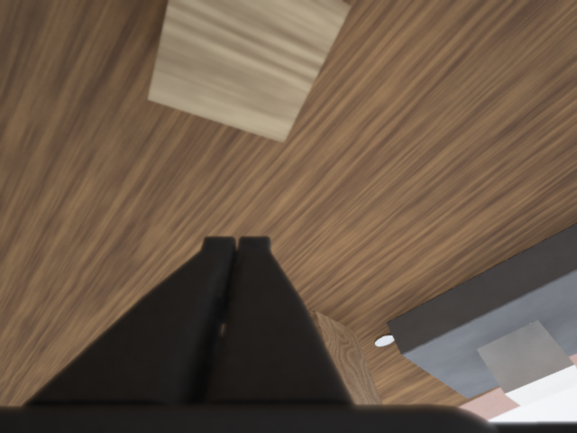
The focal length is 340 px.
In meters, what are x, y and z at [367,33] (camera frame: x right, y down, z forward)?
(0.027, -0.062, 0.113)

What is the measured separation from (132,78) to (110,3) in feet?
0.07

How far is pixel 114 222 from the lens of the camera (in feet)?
0.47

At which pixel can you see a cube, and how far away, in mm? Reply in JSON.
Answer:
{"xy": [244, 59], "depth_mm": 77}

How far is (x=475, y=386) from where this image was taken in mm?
343

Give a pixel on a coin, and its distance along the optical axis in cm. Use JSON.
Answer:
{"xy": [384, 339], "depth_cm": 27.9}

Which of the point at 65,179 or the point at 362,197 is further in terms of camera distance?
the point at 362,197

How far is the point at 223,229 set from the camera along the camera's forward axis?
0.525 feet

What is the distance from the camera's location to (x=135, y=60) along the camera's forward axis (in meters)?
0.10

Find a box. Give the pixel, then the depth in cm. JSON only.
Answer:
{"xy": [493, 313], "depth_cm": 22.6}

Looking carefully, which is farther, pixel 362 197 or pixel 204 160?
pixel 362 197

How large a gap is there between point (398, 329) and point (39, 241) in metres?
0.23

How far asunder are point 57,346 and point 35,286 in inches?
2.26

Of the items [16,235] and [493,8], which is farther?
[16,235]

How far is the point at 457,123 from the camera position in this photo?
0.480 ft

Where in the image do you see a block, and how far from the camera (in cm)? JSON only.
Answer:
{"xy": [529, 364], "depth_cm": 24.2}

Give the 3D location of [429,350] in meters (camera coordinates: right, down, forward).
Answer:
(0.104, 0.099, 0.248)

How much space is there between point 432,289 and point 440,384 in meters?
0.24

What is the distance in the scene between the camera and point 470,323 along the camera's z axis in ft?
0.75

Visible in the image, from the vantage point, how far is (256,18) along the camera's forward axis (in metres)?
0.07

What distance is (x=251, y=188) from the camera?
5.78 inches
